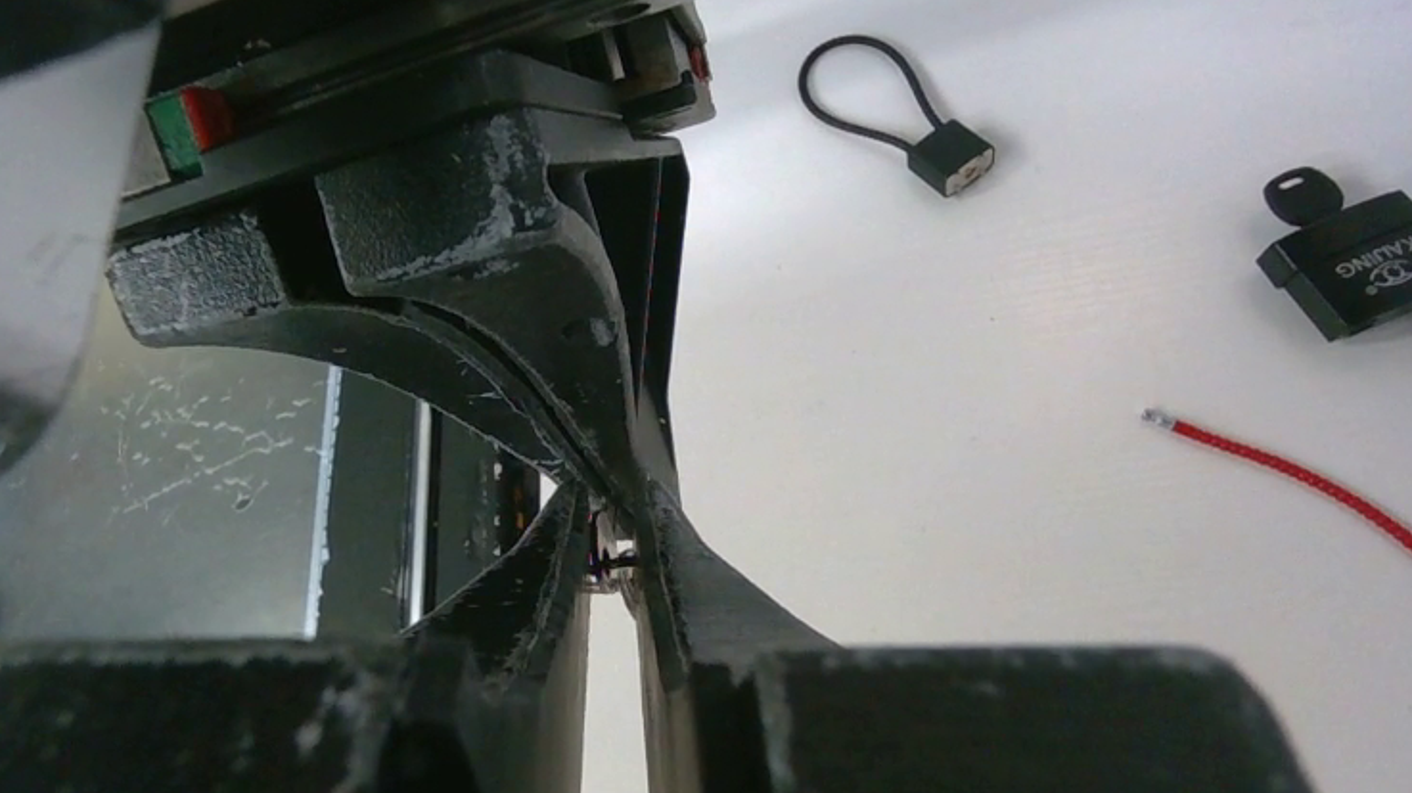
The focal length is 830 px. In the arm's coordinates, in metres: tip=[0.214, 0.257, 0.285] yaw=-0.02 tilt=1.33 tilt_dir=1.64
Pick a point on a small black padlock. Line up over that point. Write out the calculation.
Small black padlock: pixel (1343, 263)
Going straight down, the gripper lands at: (610, 496)
Error right in the picture ≈ 0.243 m
Error up in the picture ≈ 0.150 m
Picture right, in the arm's axes = (cos(yaw), sin(yaw)) = (cos(-0.02), sin(-0.02)) = (1.000, -0.020)
Picture up, in the arm's axes = (-sin(yaw), cos(yaw)) = (0.020, 1.000)
Move = error right * picture right + error up * picture up = 0.243 * (1.000, -0.020) + 0.150 * (0.020, 1.000) = (0.246, 0.145) m
Goal = tip + move = (0.214, 0.257) + (0.246, 0.145) = (0.460, 0.402) m
Length of the move = sqrt(0.246^2 + 0.145^2) = 0.286 m
Lined up to begin with (within 0.02 m)? 0.286 >= 0.02, so no
